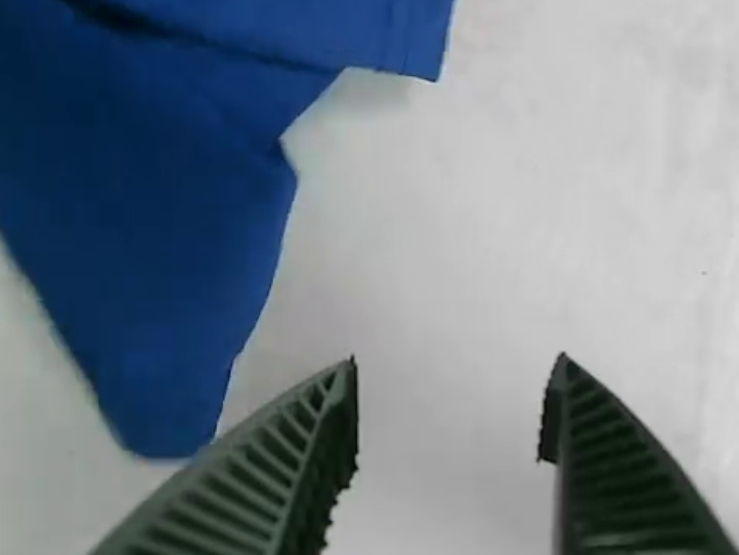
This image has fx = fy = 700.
**Question:** does pixel (512, 222) exceed 10 cm in distance from the camera
Answer yes or no.
**Answer:** Yes

**Question:** what depth is the blue shirt at (166, 109) at
**Answer:** 17.8 cm

**Question:** Determine the distance from pixel (540, 354) to the blue shirt at (166, 109).
**Answer:** 13.3 cm

**Question:** Which sits further from the lens, pixel (515, 320) or pixel (145, 10)?
**Answer:** Pixel (515, 320)

**Question:** Give the depth of pixel (431, 137) relative to the camera.
**Answer:** 21.5 cm

**Question:** What distance separates pixel (173, 231) from the camera?
**Answer:** 18.8 cm

**Question:** Of pixel (601, 554) and pixel (540, 354), which sits deeper in the scene?
**Answer:** Pixel (540, 354)

**Question:** Compute the norm of the vector from pixel (173, 231) to pixel (515, 320).
**Answer:** 10.8 cm

